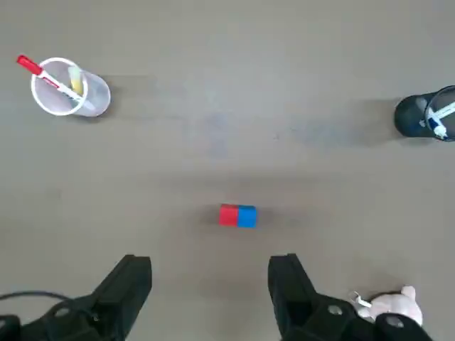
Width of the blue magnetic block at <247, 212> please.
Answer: 3.4 cm
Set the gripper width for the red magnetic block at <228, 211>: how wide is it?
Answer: 3.5 cm
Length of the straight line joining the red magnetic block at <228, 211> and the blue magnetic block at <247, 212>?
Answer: 3.5 cm
